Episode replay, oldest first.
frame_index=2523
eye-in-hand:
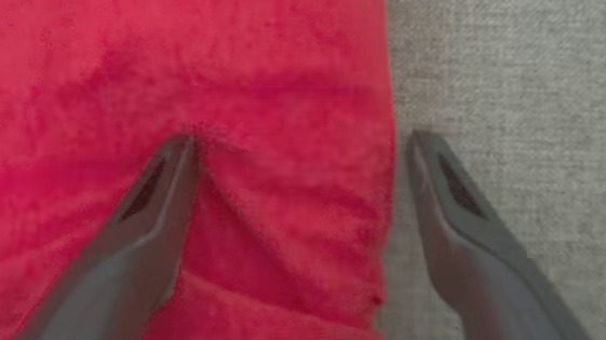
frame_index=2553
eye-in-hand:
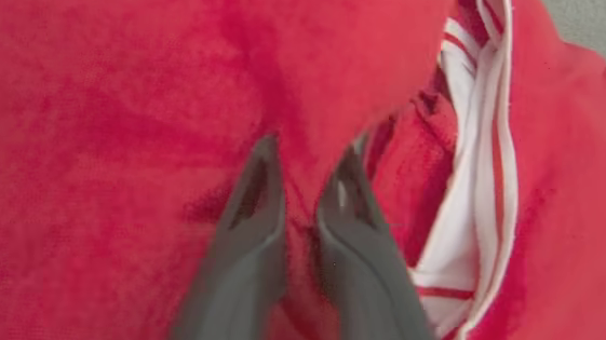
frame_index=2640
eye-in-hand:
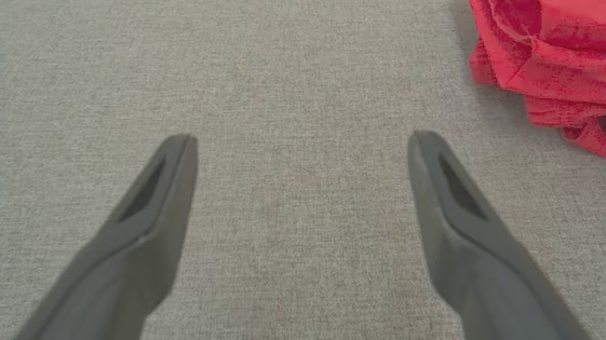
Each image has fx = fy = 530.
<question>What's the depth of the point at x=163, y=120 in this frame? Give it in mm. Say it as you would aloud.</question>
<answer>two hundred sixty-seven millimetres</answer>
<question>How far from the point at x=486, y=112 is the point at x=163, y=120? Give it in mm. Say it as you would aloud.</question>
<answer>one hundred sixty millimetres</answer>
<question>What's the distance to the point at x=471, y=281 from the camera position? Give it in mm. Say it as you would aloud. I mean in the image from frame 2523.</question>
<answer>seventy-seven millimetres</answer>
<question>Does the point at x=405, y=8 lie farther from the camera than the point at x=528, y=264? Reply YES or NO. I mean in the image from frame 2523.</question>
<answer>YES</answer>
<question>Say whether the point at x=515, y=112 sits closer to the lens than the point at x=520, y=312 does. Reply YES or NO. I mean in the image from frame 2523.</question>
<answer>NO</answer>
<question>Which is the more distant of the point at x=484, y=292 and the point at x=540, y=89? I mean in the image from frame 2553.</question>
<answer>the point at x=540, y=89</answer>
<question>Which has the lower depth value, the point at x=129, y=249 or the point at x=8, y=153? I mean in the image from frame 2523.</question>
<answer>the point at x=129, y=249</answer>
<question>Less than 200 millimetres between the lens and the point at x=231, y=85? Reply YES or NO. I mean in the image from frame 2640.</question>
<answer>NO</answer>
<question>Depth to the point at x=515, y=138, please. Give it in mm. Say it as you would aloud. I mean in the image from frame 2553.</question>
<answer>two hundred three millimetres</answer>
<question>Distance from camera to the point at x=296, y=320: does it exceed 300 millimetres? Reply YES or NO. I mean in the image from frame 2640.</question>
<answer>NO</answer>
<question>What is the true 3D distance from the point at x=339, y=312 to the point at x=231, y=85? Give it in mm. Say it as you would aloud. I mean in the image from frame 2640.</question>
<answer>one hundred thirty-eight millimetres</answer>
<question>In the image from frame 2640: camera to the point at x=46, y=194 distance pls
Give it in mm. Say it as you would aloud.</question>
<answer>two hundred forty-one millimetres</answer>
